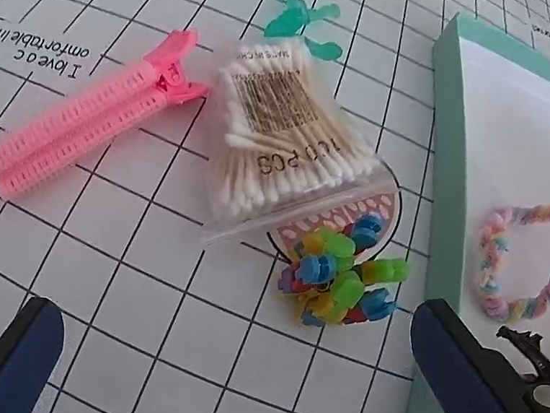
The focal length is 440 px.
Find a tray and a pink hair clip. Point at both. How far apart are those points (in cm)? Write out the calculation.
Tray: at (442, 232), depth: about 18.8 cm
Pink hair clip: at (93, 113), depth: about 17.1 cm
Gap in the image plane: about 16.2 cm
Depth gap = 18.8 - 17.1 = 1.7 cm
Total distance = sqrt(gap in the image plane^2 + depth gap^2) = sqrt(16.2^2 + 1.7^2) = 16.3 cm
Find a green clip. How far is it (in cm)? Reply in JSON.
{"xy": [298, 16], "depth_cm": 22.6}
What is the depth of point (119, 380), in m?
0.155
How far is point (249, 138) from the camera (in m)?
0.173
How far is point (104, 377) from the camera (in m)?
0.154
